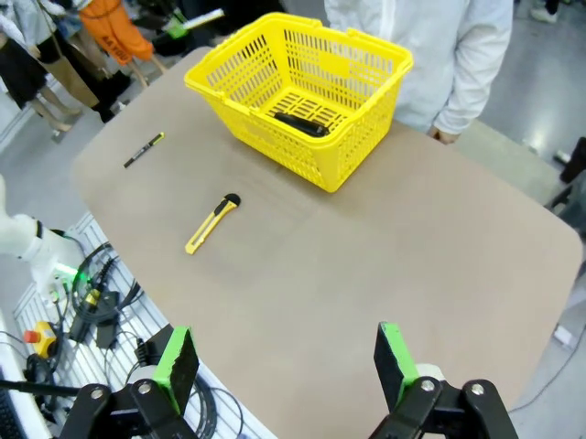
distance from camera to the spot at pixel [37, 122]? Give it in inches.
115.7 inches
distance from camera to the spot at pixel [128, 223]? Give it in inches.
26.6 inches
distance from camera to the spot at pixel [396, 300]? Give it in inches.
19.4 inches
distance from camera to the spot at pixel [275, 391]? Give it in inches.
18.4 inches
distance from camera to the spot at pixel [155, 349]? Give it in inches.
26.6 inches
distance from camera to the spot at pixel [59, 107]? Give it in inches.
96.3 inches
